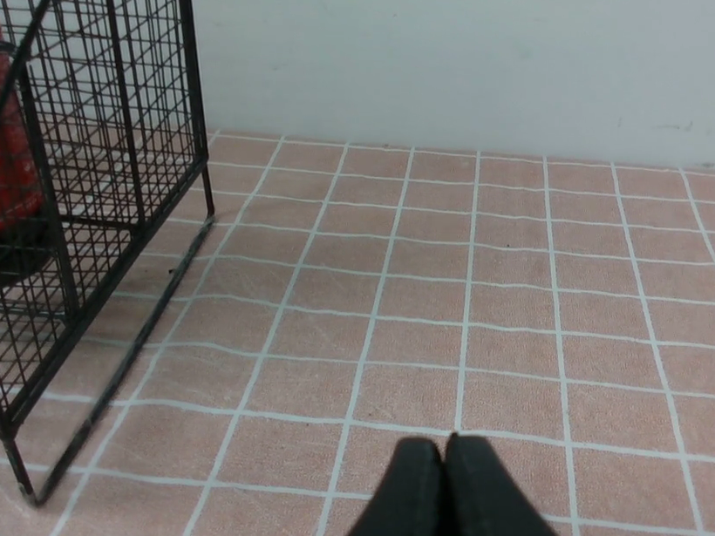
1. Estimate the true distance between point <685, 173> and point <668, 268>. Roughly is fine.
Approximately 14 cm.
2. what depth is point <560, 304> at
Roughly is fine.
I'd say 43 cm.
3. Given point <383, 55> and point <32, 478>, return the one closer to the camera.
Point <32, 478> is nearer the lens.
